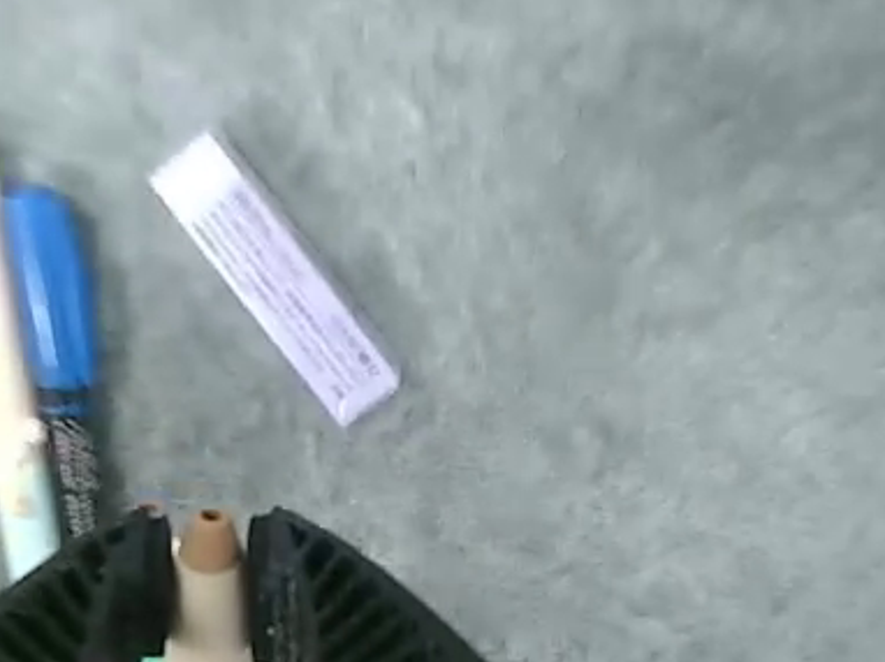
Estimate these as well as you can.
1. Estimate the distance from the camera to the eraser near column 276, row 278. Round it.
8 in
